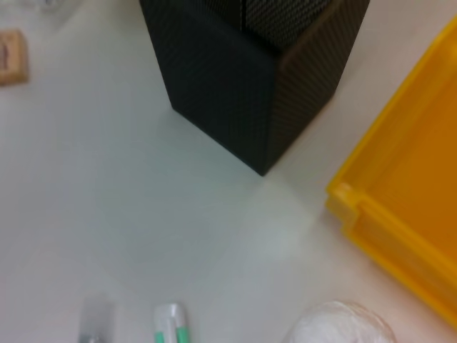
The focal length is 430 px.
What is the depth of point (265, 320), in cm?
22.0
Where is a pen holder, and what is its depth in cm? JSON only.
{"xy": [250, 78], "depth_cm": 16.1}
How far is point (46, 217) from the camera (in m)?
0.240
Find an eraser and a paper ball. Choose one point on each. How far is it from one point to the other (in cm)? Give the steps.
Eraser: at (12, 57), depth ≈ 26.2 cm
Paper ball: at (343, 325), depth ≈ 21.3 cm
Offset in the image plane ≈ 23.5 cm
Depth offset = 26.2 − 21.3 = 4.9 cm
Total distance = √(offset in the image plane² + depth offset²) = √(23.5² + 4.9²) = 24.0 cm
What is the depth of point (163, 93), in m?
0.266
